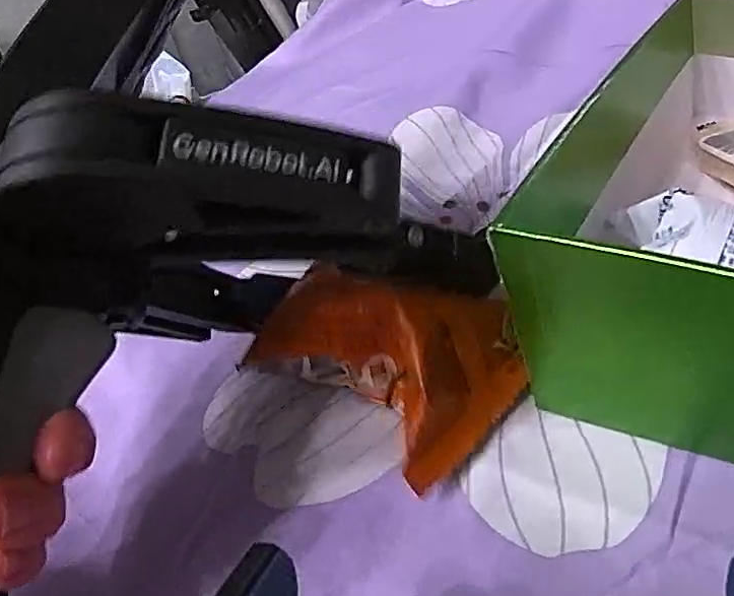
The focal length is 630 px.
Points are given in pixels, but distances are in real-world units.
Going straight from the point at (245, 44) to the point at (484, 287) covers one thousand three hundred twelve millimetres.
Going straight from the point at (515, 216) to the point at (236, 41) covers one thousand three hundred thirty-six millimetres.
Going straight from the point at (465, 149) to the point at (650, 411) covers one hundred eighty-seven millimetres.
